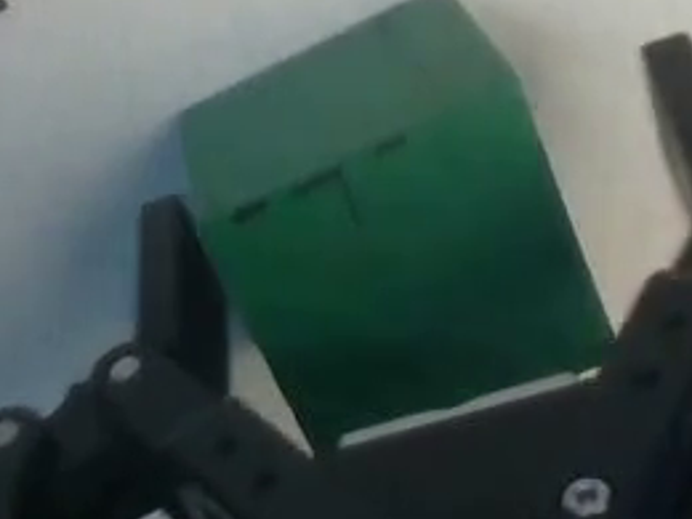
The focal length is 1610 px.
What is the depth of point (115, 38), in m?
0.266
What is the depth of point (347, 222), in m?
0.230
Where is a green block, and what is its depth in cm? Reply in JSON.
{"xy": [389, 238], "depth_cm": 23.2}
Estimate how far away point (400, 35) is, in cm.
25.5
